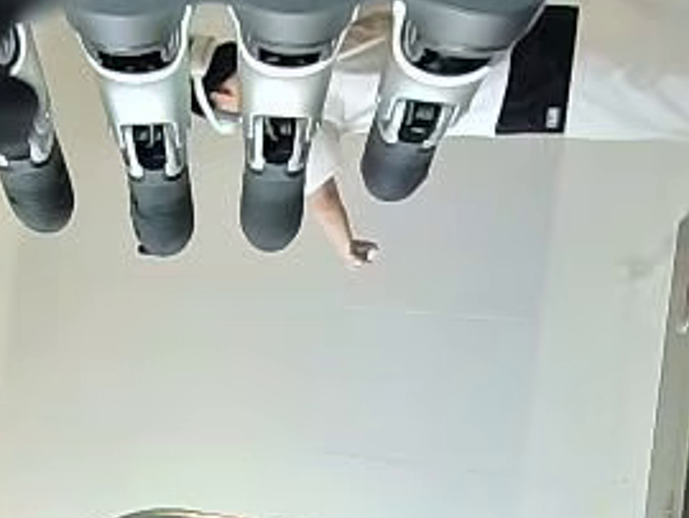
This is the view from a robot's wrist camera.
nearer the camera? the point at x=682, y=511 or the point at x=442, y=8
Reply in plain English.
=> The point at x=442, y=8, by the look of it.
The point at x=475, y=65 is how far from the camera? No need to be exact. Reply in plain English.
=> I'd say 14 cm.
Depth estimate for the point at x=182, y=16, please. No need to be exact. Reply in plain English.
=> Around 14 cm.
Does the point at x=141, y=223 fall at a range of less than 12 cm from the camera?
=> no
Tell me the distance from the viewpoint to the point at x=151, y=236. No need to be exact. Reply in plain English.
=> Estimated at 21 cm.
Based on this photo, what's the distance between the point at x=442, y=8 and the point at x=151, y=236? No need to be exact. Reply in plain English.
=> ~12 cm
